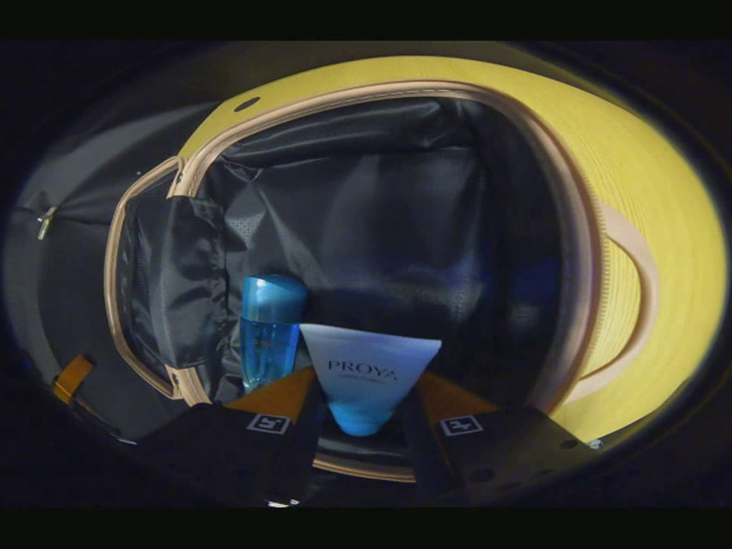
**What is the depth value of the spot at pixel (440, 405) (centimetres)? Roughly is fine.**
about 9 centimetres

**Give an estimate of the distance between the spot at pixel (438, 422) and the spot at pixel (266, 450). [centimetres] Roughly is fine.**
about 7 centimetres

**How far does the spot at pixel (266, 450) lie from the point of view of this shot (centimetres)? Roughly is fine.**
about 5 centimetres

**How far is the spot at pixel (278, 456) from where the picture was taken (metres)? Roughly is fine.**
about 0.04 metres

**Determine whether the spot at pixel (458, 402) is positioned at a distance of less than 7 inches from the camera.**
yes

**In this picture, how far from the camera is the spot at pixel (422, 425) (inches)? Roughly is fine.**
about 3 inches

